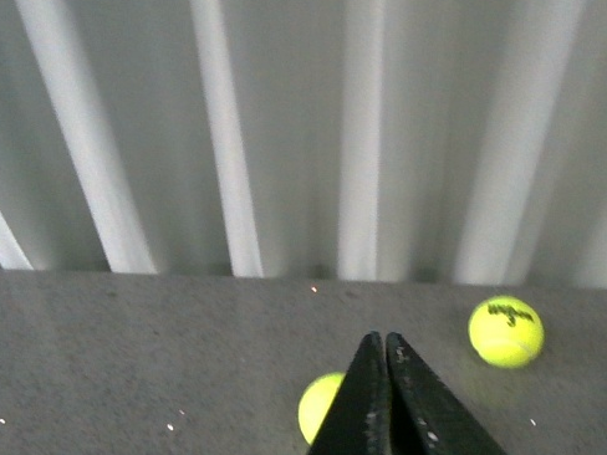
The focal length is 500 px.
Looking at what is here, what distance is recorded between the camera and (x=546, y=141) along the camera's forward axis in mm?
481

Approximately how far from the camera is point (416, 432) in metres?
0.070

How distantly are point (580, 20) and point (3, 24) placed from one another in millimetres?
529

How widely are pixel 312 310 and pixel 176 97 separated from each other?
27.4 centimetres

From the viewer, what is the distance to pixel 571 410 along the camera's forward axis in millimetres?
453

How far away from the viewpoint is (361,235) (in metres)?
0.563

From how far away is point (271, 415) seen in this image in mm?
450

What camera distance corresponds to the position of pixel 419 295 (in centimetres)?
59.9

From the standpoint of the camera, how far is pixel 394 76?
0.458m

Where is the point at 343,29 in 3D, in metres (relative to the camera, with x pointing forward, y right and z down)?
(0.446, 0.036, -0.176)

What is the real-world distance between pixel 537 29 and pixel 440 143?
0.135 metres

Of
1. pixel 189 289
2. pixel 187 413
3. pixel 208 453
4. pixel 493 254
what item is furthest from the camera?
pixel 189 289

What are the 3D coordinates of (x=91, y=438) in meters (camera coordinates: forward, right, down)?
(0.433, -0.185, 0.184)

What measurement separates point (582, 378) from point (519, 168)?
22.5cm

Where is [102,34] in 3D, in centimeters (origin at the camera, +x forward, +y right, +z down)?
(46.5, -18.2, -17.5)

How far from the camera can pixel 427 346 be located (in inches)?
20.64

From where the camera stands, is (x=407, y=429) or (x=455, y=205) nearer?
(x=407, y=429)

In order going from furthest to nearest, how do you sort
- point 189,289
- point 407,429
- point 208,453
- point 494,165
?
point 189,289
point 494,165
point 208,453
point 407,429

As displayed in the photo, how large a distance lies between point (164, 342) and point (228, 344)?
0.068 metres

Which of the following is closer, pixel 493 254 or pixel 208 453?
pixel 208 453

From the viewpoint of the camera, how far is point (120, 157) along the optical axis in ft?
1.752

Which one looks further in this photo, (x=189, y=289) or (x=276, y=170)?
(x=189, y=289)

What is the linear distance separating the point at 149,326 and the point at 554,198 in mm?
467
